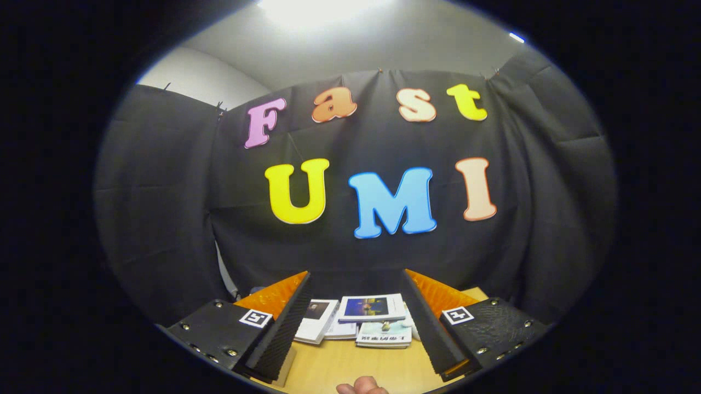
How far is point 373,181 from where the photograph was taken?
75.8 cm

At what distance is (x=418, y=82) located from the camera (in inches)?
28.64

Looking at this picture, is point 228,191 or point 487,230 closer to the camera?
point 487,230

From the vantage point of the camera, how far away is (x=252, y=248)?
86.5 cm

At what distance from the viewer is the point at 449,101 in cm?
69.8

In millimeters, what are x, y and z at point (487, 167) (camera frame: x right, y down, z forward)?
(608, -199, 664)

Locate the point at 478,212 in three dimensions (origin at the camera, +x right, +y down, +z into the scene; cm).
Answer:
(54.3, 4.3, 67.4)

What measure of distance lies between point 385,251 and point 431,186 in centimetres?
37.5

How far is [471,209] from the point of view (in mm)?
680

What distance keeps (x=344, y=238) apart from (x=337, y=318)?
39.5 centimetres

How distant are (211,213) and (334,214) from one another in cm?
88.3

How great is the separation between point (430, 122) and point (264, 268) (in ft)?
3.99

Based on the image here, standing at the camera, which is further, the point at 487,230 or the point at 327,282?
the point at 327,282

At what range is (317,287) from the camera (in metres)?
0.80

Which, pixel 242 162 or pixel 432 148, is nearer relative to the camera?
pixel 432 148

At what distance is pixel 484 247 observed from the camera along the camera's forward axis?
666 millimetres

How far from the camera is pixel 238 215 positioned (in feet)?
2.89
